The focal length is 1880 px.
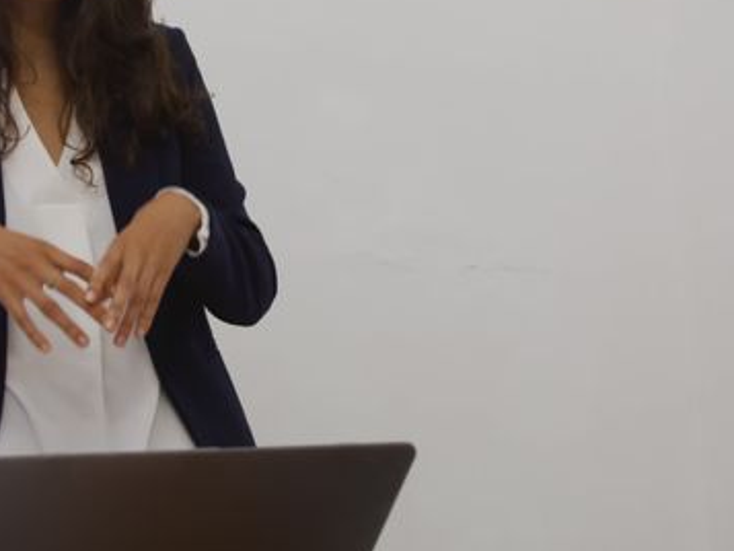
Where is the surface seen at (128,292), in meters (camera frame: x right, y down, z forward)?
(-0.21, 0.02, 1.68)

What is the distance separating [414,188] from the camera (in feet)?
11.1

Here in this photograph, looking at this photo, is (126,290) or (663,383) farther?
(663,383)

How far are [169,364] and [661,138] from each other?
2.04 m

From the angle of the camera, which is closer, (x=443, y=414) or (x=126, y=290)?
(x=126, y=290)

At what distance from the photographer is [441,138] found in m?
3.45

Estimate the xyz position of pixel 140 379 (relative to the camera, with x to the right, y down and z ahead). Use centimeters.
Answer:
(-23, 11, 193)

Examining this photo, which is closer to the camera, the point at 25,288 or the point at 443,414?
the point at 25,288

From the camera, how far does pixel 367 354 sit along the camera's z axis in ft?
10.8

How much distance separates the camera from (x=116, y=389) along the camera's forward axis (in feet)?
6.32

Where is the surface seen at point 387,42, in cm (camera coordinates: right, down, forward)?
(4, -42, 340)

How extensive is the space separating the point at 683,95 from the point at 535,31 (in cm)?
35

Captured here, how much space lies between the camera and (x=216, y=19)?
3188 millimetres

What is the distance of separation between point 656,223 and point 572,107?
293 millimetres

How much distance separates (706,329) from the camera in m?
3.71

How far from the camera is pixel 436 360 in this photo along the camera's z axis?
3.38 metres

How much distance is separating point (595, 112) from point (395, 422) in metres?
0.79

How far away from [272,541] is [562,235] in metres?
2.43

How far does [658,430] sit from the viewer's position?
3.67 meters

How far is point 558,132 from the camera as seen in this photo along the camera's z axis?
143 inches

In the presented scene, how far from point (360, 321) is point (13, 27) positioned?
1316 millimetres
